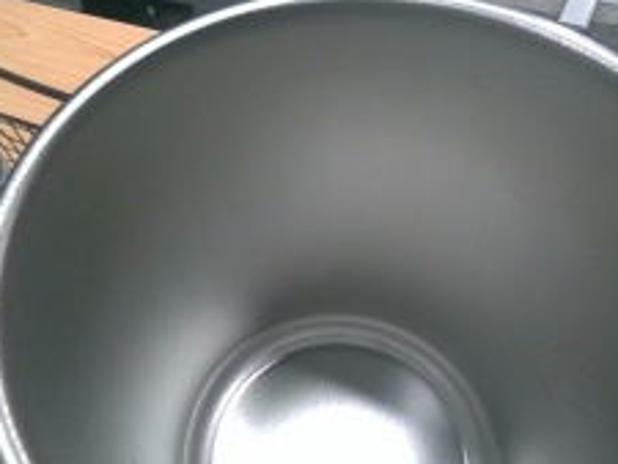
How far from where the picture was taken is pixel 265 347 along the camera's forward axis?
125mm

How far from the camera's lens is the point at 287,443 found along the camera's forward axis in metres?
0.12

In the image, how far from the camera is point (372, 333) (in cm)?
12.8

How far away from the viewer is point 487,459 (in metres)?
0.11

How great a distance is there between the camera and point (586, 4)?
55.75 inches

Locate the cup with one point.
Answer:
(396, 300)

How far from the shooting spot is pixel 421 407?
12.2 centimetres

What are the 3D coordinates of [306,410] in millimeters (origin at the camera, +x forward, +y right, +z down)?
(122, -1, 37)

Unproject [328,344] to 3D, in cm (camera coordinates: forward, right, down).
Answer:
(12.9, 0.4, 2.5)

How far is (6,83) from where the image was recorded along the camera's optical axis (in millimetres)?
428

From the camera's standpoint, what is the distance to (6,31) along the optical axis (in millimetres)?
473
